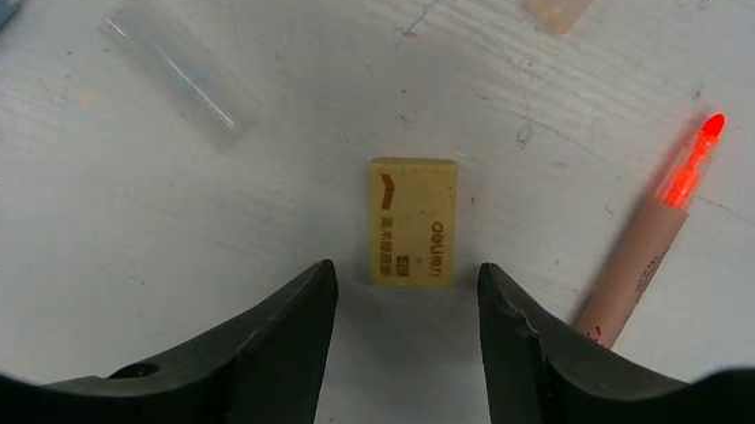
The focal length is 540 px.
Q: Do you know how wide the small beige rectangular eraser located at 414,191 is, in centimeters? Leave out the unit.
A: 2.1
Q: How far does the camera sit from the small beige rectangular eraser located at 414,191, in centimeters? Leave out the unit.
A: 13.2
Q: How far off is the orange highlighter from whoever took this picture, in centimeters? Leave out the unit.
A: 14.4
Q: How long do you think the small beige rectangular eraser located at 414,191 is, in centimeters? Leave out the unit.
A: 3.3
